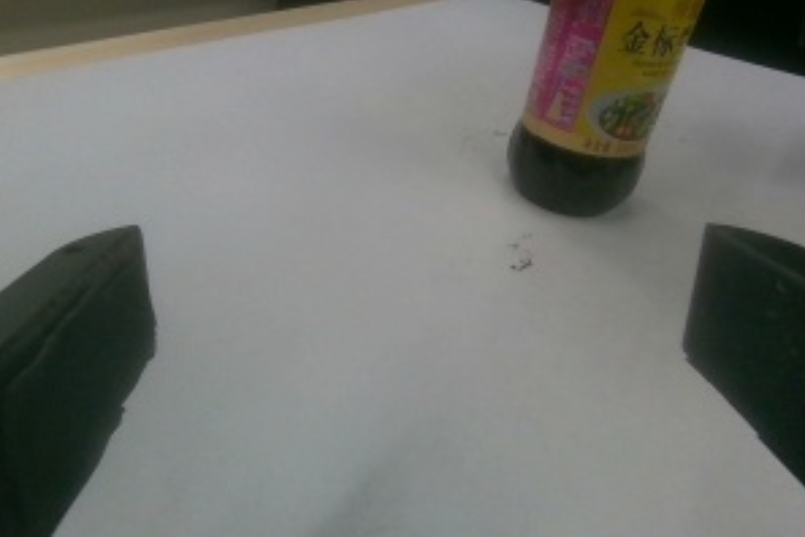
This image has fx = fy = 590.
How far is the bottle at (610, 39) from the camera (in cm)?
24.8
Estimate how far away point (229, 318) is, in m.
0.212
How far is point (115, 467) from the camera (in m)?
0.160
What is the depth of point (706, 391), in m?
0.205
